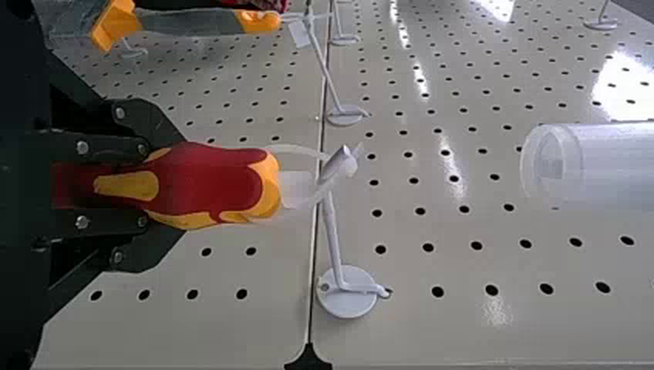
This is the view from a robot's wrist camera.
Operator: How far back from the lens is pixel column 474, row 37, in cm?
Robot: Close to 40.9 centimetres.
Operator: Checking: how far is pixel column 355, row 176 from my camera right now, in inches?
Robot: The camera is 9.9 inches from pixel column 355, row 176.
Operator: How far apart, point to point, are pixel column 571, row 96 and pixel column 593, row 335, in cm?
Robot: Approximately 22.9 centimetres.
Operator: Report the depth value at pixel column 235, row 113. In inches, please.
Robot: Approximately 12.8 inches.
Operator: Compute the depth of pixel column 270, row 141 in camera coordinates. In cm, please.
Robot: I'd estimate 29.0 centimetres.
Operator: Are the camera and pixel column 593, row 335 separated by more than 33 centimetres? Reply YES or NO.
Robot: NO
